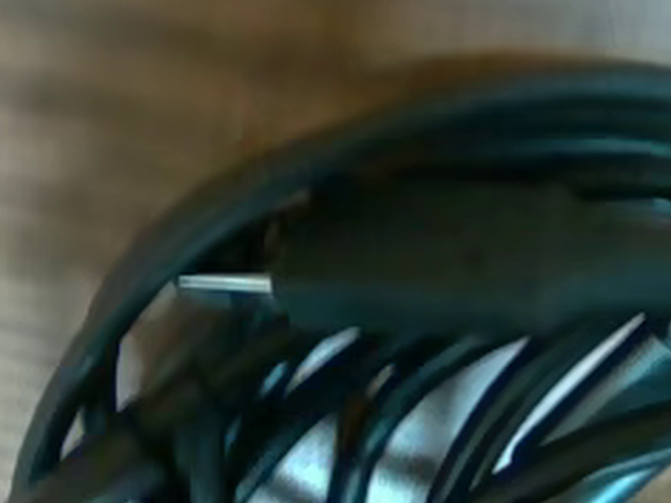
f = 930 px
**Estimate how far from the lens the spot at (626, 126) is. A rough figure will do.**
9 centimeters.

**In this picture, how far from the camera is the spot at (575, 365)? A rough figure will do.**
9 centimeters.

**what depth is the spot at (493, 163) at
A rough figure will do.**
9 centimeters.

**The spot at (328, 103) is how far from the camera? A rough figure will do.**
10 centimeters.

